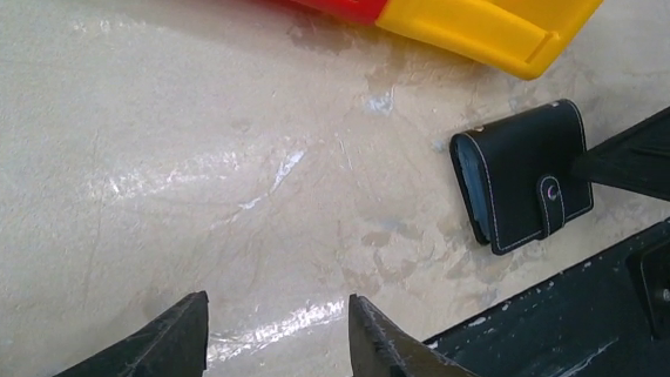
One statement says the card holder at column 512, row 161 is right of the image centre; another says it is left. Which should be rejected, the first or the second?
(a) the first
(b) the second
Answer: b
Measured horizontally, which side edge of the photo is a shorter distance from the card holder at column 512, row 161: left or right?
(a) left
(b) right
Answer: b
If the gripper is at the image centre, which way, left or right, must it move in the image to get away from the yellow bin at column 475, row 1?
(a) left
(b) right
Answer: a
